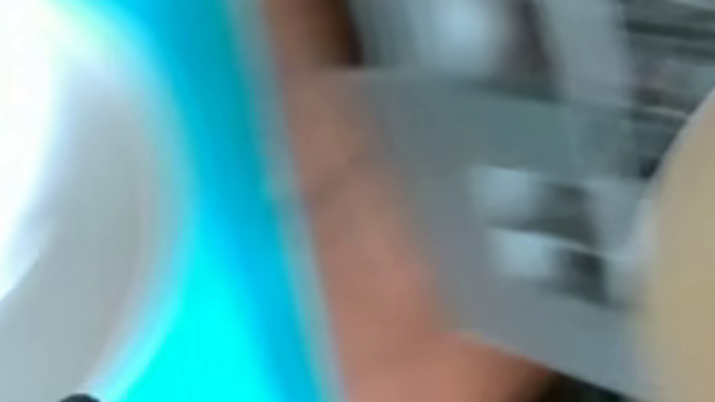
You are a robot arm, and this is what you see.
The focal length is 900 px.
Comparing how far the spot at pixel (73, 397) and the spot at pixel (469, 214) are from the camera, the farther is the spot at pixel (469, 214).
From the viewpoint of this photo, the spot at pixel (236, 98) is 27.9 cm away.
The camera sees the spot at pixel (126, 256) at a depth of 23.3 cm.
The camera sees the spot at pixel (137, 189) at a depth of 22.8 cm.
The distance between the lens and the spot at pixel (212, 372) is 31.7 cm.
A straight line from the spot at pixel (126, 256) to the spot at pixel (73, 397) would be 14.4 cm long.
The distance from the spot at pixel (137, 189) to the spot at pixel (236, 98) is 6.1 cm.
